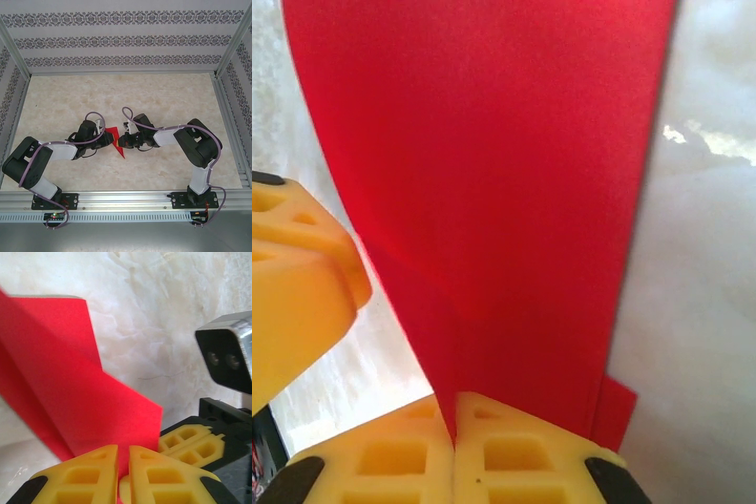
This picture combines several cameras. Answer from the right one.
wrist-cam gripper alignment to the red paper @ x=507, y=157: 11mm to the right, then 52mm up
the red paper @ x=507, y=157 range from camera: 91mm
